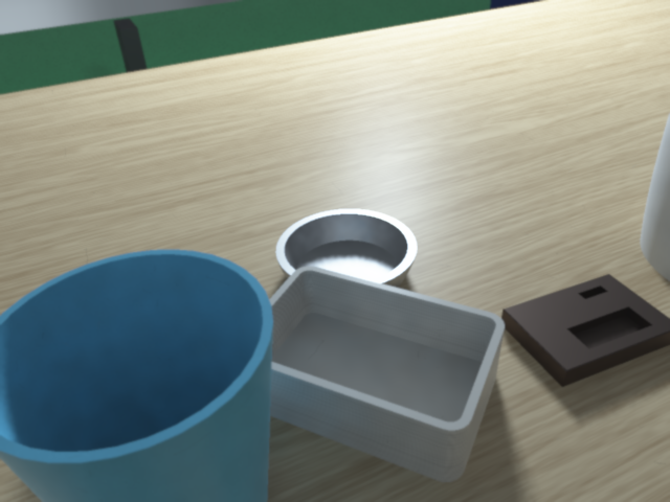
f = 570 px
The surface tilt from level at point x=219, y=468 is 82 deg.
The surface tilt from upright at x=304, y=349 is 90 deg.
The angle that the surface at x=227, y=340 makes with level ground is 82 deg.
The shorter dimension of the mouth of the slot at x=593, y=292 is 0.2 inches.
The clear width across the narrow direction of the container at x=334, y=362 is 2.6 inches.
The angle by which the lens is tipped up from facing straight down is 55 deg.
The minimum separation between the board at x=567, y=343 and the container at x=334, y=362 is 0.9 inches.
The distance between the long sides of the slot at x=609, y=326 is 0.6 inches.
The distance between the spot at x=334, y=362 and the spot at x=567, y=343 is 4.5 inches.
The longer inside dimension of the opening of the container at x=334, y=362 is 4.0 inches.
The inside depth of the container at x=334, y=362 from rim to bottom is 1.2 inches.
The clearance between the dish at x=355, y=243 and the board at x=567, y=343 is 2.2 inches.
